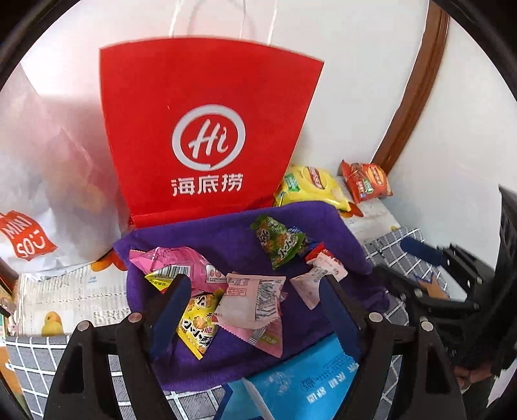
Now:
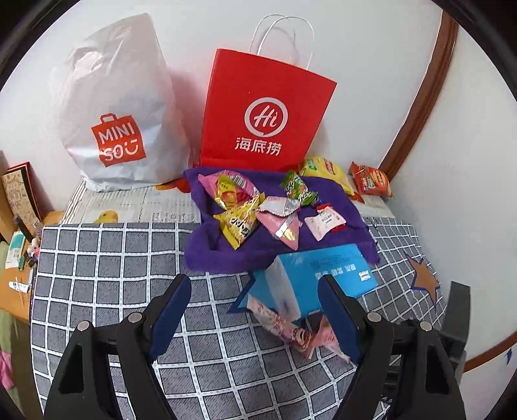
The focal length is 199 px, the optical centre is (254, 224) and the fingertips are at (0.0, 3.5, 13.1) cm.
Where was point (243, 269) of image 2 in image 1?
[214, 387]
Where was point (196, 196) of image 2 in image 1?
[131, 287]
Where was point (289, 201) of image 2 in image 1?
[262, 287]
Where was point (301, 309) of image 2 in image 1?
out of view
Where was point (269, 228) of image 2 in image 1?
[238, 335]
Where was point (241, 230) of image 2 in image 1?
[199, 340]
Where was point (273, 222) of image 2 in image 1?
[242, 331]
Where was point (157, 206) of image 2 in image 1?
[96, 302]
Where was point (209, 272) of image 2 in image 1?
[175, 391]
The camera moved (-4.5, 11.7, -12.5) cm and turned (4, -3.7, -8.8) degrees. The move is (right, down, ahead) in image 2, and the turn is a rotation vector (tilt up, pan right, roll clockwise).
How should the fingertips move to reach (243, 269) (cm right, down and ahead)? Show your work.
Same point in image 1: (214, 387)
Lens distortion: too large to triangulate
Depth by eye ≈ 27.7 cm
Right of the camera ≈ -1.6 cm
Down from the camera ≈ 6.4 cm
From the fingertips = (right, down, depth) - fingertips = (-1.6, 6.4, 27.7) - (0.0, 3.5, 13.1) = (-1.6, 2.9, 14.6) cm
If I closed now, would that point be between the fingertips? no
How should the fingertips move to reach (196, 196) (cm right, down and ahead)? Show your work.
Same point in image 1: (131, 287)
Lens distortion: too large to triangulate
Depth by eye ≈ 31.7 cm
Right of the camera ≈ -9.6 cm
Down from the camera ≈ -4.7 cm
From the fingertips = (right, down, depth) - fingertips = (-9.6, -4.7, 31.7) - (0.0, 3.5, 13.1) = (-9.6, -8.2, 18.6) cm
If I closed now, would that point be between the fingertips? no
